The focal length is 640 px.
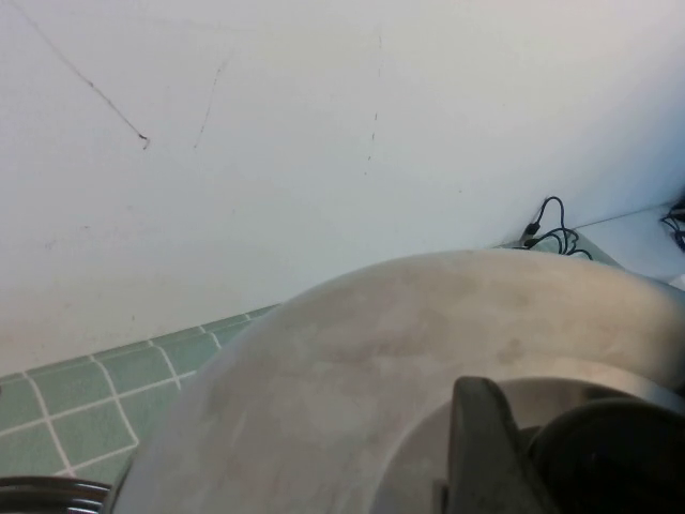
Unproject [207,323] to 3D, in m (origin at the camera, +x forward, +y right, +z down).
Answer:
(0.567, -0.115, 0.051)

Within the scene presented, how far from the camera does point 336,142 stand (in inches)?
19.38

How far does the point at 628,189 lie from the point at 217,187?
24.04 inches

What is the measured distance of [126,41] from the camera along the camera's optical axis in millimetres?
350

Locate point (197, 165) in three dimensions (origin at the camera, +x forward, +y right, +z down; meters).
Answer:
(0.441, -0.096, -0.068)

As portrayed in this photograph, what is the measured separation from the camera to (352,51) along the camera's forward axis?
430 mm

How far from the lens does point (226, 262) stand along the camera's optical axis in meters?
0.524

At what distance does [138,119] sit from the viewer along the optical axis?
0.390m

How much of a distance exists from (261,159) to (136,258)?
116 mm

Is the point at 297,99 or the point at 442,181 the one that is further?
the point at 442,181

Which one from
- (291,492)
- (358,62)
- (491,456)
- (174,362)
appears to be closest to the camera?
(491,456)

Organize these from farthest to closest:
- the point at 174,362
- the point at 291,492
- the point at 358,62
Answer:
the point at 174,362, the point at 358,62, the point at 291,492

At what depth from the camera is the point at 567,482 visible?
0.115m

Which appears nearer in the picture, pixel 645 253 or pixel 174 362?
pixel 174 362

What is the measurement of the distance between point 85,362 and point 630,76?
1.873 ft

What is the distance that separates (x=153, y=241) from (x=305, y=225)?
0.129m

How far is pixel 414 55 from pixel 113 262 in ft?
0.852

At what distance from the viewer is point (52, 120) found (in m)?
0.357

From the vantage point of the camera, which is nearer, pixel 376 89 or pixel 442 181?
pixel 376 89

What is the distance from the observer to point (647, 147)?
2.581 feet

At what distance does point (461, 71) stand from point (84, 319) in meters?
0.343

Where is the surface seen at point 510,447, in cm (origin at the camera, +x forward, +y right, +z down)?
(8.6, 2.3, 2.4)

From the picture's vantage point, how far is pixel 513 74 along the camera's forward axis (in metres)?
0.539
